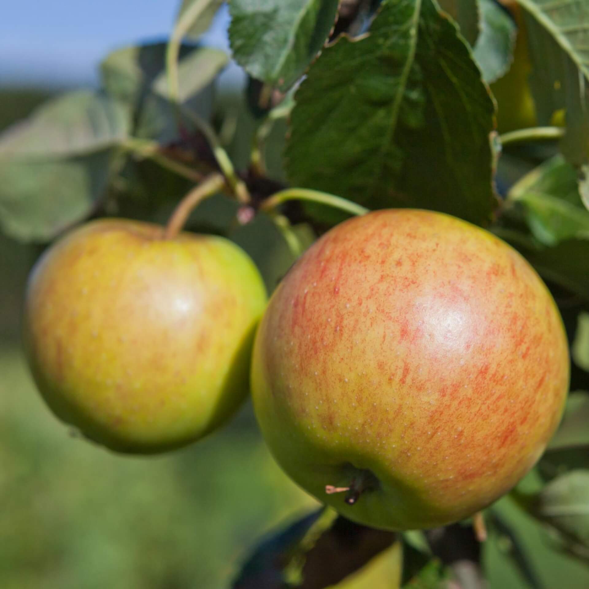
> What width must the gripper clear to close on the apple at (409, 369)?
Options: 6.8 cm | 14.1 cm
6.8 cm
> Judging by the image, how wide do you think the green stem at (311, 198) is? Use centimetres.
0.3 cm
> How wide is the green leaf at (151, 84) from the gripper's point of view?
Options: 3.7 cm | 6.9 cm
3.7 cm
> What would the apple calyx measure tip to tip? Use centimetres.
1.1 cm
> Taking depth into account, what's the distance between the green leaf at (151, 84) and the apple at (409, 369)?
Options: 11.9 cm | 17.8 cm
17.8 cm
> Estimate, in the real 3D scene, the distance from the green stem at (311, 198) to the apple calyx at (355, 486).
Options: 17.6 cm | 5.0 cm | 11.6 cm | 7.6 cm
7.6 cm
